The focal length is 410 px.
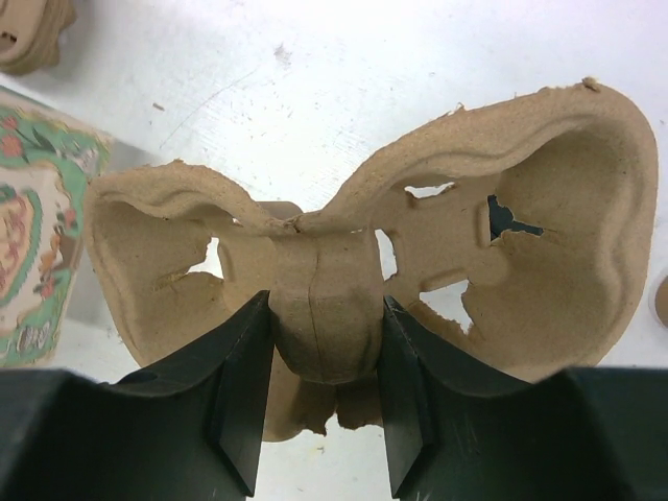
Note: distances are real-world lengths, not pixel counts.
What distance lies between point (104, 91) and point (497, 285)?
40.3cm

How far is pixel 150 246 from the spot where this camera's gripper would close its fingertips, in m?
0.078

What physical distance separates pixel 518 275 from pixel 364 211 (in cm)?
8.7

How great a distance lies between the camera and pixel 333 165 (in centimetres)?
38.9

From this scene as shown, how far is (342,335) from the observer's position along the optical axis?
12.5 cm

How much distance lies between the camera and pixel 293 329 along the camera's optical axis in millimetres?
126

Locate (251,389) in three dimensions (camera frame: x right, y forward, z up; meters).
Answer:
(-0.019, 0.097, -0.033)

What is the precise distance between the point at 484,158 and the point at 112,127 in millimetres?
395

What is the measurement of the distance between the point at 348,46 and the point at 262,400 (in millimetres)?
352

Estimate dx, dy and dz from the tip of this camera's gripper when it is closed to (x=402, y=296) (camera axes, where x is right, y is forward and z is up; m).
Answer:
(0.031, 0.013, 0.000)

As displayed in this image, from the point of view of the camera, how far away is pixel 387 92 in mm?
380

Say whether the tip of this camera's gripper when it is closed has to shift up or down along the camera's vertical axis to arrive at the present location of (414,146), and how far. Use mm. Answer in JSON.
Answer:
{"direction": "up", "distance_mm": 46}

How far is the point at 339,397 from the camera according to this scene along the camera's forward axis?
0.142 m

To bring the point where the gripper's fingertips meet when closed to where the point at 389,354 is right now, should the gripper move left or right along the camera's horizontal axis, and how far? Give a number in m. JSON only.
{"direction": "right", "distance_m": 0.018}

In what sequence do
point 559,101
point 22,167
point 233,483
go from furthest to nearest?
point 22,167, point 559,101, point 233,483

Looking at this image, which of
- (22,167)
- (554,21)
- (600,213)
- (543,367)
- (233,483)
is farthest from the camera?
(554,21)

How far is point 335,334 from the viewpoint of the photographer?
0.410 feet

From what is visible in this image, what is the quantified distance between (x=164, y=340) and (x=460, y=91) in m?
0.332

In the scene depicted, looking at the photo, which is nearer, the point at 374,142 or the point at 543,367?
the point at 543,367

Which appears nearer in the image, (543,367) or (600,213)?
(600,213)

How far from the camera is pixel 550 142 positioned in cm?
13.2

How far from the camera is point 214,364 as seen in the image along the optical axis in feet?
0.263

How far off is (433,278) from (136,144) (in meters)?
0.347

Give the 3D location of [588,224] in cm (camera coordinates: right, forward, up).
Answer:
(8.6, 13.7, 0.8)

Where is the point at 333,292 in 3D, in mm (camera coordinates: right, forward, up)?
(0, 120, -13)

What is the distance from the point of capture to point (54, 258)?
12.91 inches

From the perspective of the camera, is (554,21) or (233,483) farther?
(554,21)
